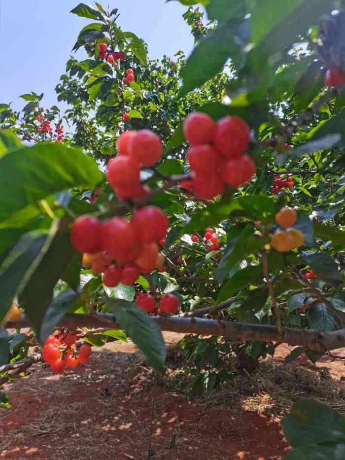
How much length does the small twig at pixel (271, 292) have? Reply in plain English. Measured along its longest side, the small twig at pixel (271, 292) is about 63 mm.
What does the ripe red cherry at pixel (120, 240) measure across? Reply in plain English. From the image, the width of the ripe red cherry at pixel (120, 240) is estimated at 21 mm.
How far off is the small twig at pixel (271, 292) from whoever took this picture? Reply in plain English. Seen from the camera, the small twig at pixel (271, 292) lies at a depth of 363 mm.
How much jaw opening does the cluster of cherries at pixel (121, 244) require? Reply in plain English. Width-wise, the cluster of cherries at pixel (121, 244) comes in at 39 mm.
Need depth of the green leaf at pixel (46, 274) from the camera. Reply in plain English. From where the picture was taken, the green leaf at pixel (46, 274) is about 226 mm away.
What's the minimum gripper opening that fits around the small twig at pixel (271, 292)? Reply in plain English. The span of the small twig at pixel (271, 292) from edge to edge is 4 mm.
